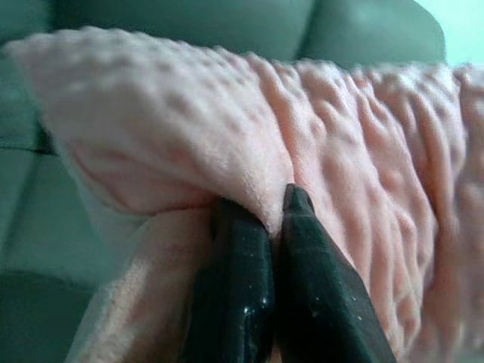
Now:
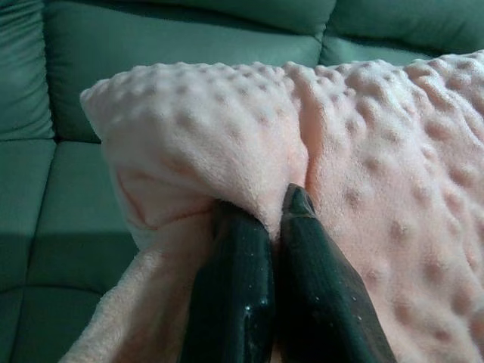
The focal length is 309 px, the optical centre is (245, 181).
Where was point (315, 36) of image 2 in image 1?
hidden
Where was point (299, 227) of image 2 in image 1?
on the gripper
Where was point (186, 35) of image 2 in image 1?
hidden
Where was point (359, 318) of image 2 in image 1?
on the gripper
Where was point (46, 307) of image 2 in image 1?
out of view
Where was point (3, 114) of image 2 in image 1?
out of view
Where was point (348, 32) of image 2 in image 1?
hidden
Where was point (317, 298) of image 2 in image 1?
on the gripper
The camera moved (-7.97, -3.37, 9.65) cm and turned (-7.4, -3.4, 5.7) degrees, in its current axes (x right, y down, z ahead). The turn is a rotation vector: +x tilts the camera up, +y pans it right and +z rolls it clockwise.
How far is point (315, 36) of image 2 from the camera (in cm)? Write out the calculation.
Match in image 1: hidden, so can't triangulate
Estimated depth ≈ 68.9 cm
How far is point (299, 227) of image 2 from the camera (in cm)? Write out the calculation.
Match in image 1: it moves with the camera, so can't triangulate
Estimated depth ≈ 7.0 cm
